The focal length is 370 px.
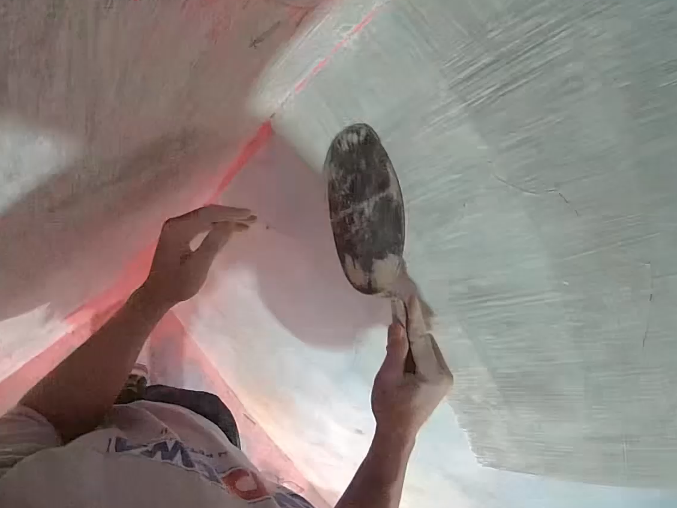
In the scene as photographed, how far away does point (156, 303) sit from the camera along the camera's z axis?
0.36 m

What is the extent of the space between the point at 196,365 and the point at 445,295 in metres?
1.26

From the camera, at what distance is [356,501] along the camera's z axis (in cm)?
38.3

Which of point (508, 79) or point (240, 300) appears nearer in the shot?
point (508, 79)

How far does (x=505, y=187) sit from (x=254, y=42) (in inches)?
8.90

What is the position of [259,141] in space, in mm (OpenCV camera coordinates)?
(-100, -149, 462)

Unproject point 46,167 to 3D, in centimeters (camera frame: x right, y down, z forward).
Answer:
(-16.8, -5.6, 16.3)

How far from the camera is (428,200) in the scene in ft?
1.16

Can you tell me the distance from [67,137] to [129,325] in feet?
0.85

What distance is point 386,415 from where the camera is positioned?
0.38 meters

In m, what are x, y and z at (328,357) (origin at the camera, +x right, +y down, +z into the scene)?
(-0.017, 0.205, 0.713)

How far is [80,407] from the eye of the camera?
1.024 ft

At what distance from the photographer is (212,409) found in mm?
556

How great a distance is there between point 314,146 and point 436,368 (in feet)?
0.92

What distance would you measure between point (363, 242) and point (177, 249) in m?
0.20

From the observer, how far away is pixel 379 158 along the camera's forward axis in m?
0.34

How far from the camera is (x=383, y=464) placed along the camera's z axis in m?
0.37

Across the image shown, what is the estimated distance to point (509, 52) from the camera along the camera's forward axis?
0.22 metres

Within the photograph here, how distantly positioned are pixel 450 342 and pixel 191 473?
1.083 ft
